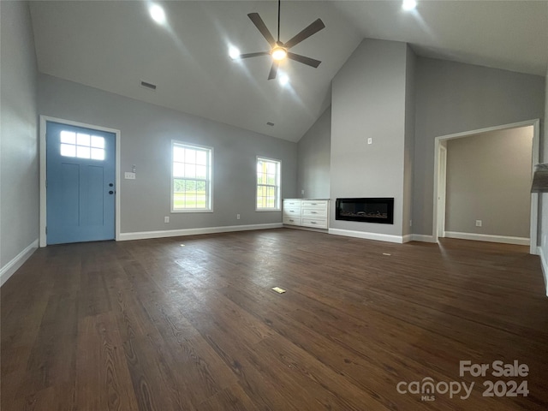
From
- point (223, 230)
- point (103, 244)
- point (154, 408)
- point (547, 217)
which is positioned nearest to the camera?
point (154, 408)

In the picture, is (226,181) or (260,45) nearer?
(260,45)

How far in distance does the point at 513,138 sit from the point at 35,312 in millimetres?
7228

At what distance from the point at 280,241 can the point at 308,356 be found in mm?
3169

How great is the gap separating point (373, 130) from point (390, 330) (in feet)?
13.9

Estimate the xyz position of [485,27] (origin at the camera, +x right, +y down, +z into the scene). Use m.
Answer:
(2.80, -2.35, 2.80)

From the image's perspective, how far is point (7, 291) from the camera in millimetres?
1755

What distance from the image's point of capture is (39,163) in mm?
3408

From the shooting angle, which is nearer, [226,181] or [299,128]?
[226,181]

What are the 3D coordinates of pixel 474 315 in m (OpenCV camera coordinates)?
(1.38, 0.76, 1.46)

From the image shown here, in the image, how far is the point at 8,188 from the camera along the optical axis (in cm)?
209

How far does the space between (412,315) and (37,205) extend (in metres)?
5.10

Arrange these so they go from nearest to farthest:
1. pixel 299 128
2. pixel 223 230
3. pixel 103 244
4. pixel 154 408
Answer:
pixel 154 408 → pixel 103 244 → pixel 223 230 → pixel 299 128

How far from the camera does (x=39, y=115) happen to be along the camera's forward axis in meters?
3.41

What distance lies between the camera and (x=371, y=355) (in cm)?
106

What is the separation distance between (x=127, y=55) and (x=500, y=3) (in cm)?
519

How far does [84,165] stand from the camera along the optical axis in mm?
3807

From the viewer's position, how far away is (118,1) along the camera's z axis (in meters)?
2.97

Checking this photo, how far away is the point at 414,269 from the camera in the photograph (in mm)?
2482

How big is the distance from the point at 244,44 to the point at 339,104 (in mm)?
2467

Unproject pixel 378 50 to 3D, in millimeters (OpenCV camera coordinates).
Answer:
(2173, -3246, 4426)

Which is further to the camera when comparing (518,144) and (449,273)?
(518,144)

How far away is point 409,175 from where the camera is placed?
436 cm
